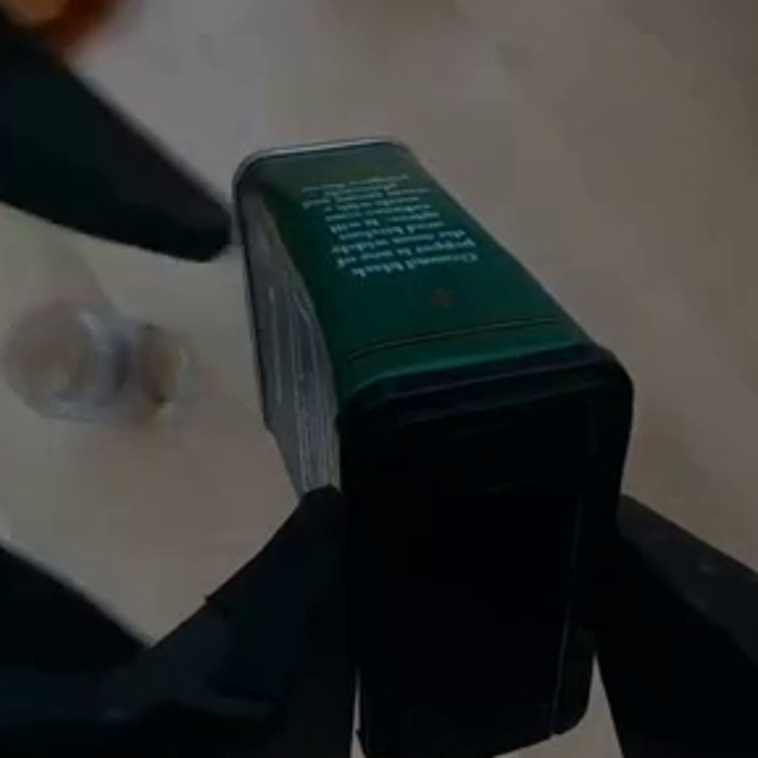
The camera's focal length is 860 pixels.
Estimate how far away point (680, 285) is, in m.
0.279
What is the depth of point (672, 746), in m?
0.078
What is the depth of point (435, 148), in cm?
30.5
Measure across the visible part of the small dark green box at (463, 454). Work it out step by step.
Actual span ≈ 9.3 cm
Opposite edges: (369, 143), (548, 735)
Span in pixels = √((548 - 369)² + (735 - 143)²) = 618 px
